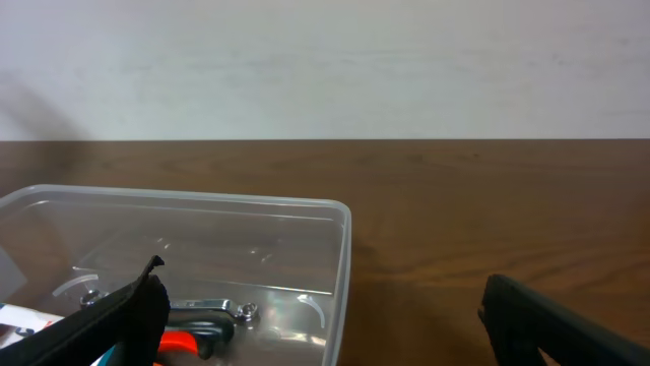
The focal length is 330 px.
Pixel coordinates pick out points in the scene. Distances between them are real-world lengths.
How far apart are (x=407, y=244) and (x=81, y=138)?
2.262 feet

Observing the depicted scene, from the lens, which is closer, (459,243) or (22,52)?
(459,243)

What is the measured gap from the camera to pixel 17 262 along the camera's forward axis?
0.987 feet

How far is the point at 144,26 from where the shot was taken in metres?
0.552

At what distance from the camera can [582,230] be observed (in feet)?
1.214

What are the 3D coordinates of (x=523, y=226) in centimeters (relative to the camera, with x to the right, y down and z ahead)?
(23.4, 5.2, 38.0)

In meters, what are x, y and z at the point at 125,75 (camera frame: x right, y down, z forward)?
(-0.360, -0.194, 0.599)

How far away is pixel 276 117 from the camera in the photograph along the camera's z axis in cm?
61.2

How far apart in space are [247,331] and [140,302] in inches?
8.65

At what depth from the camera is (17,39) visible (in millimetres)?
584

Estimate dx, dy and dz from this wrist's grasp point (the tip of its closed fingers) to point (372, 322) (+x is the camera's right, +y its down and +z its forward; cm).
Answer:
(4.3, 8.6, 18.7)

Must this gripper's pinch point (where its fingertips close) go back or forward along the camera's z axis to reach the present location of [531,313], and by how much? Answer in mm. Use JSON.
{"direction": "back", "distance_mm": 21}

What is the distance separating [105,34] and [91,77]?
0.304 feet

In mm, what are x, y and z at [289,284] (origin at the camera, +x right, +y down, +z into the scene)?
(-31, 100, 321)

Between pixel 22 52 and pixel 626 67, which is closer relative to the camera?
pixel 626 67

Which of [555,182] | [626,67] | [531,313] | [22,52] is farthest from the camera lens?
[22,52]

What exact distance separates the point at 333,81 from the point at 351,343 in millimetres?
428

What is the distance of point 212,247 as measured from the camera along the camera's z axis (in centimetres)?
31.1

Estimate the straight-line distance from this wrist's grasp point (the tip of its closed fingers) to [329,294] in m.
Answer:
0.226

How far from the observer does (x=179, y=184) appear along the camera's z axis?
503 millimetres

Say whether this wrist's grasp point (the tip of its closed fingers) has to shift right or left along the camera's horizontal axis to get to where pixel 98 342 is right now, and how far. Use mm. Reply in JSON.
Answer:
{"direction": "left", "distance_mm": 47}

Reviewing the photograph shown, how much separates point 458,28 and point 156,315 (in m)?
0.563

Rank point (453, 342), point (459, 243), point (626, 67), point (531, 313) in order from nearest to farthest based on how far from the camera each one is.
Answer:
point (531, 313), point (453, 342), point (459, 243), point (626, 67)

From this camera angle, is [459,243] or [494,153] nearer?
[459,243]

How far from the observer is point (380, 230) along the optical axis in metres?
0.387

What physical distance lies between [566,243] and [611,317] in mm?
95

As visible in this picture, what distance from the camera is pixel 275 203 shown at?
0.271 meters
